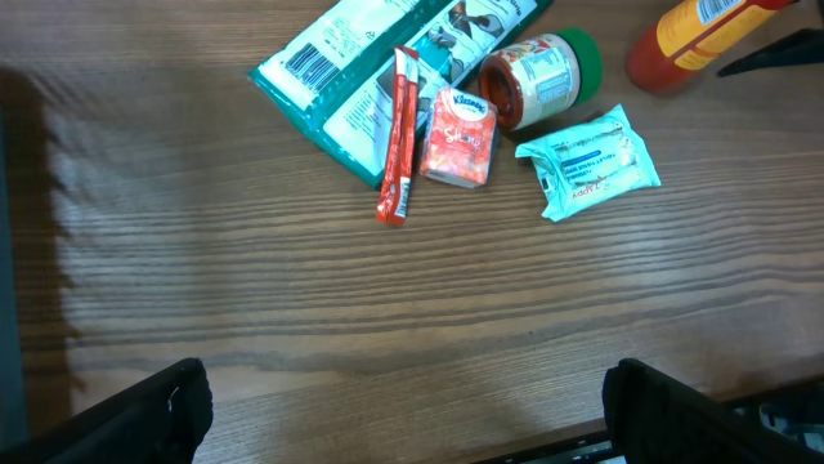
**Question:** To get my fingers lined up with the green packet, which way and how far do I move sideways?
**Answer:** 73 mm to the left

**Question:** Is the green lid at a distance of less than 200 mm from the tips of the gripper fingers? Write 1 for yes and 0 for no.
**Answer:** 0

